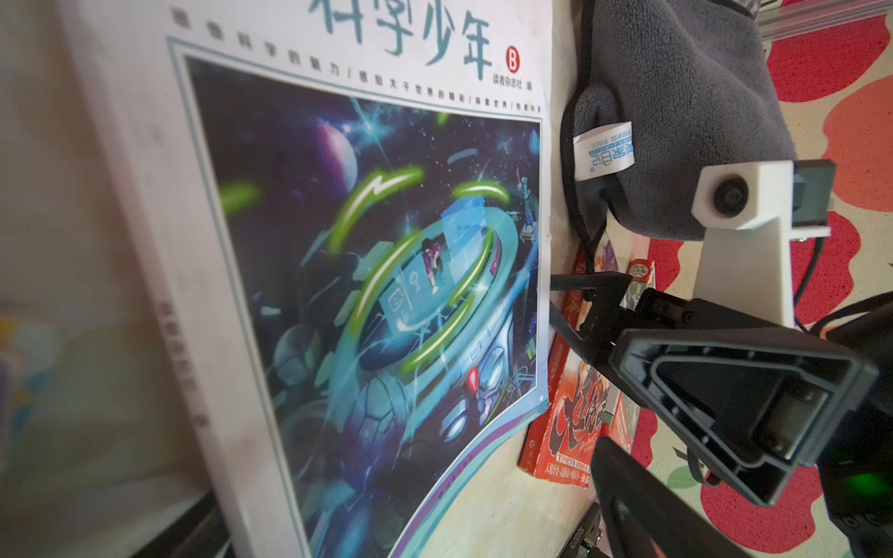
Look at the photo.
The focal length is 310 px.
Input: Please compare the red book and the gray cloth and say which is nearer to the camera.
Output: The gray cloth.
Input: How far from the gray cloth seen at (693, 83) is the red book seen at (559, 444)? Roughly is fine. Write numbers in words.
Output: Twenty-five centimetres.
